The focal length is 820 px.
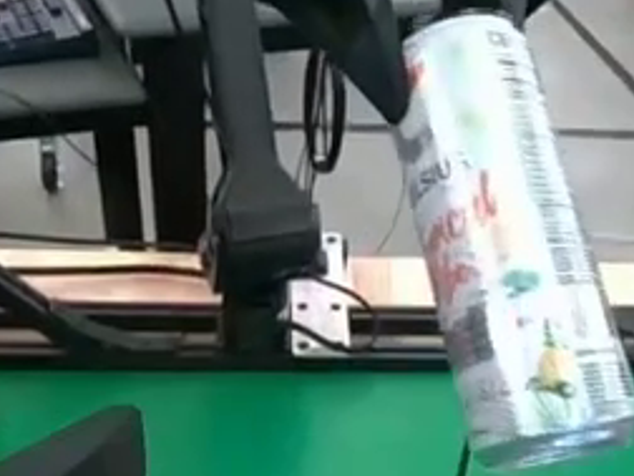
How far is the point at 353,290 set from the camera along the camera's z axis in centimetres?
75.8

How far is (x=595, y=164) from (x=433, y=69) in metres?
2.757

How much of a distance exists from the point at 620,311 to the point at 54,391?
0.514 meters

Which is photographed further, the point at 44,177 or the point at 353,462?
the point at 44,177

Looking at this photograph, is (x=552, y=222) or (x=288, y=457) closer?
(x=552, y=222)

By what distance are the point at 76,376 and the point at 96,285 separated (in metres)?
0.115

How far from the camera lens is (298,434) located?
0.638 meters

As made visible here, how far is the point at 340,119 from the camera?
5.111 ft

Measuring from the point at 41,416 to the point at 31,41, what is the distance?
0.590 metres

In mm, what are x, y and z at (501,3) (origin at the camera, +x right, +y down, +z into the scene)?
(81, -102, 363)

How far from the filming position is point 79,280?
77.5 centimetres

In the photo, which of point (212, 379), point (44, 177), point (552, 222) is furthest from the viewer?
point (44, 177)

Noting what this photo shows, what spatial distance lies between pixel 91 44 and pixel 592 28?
3.461 meters

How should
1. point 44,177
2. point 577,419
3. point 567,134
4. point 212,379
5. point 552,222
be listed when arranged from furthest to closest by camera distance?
point 567,134
point 44,177
point 212,379
point 552,222
point 577,419

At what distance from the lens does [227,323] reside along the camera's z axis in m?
0.704

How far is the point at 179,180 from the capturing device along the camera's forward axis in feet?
3.502

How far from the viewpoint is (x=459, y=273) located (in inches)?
11.13

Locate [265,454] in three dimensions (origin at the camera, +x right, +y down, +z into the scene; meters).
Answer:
(-0.040, 0.167, 0.619)

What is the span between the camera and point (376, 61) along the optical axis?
325 mm

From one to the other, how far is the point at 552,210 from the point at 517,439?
0.268 ft

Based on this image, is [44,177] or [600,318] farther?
[44,177]

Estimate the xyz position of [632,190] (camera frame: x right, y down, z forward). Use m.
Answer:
(1.075, -0.160, 2.753)

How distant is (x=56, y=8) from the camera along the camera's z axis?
113.8cm
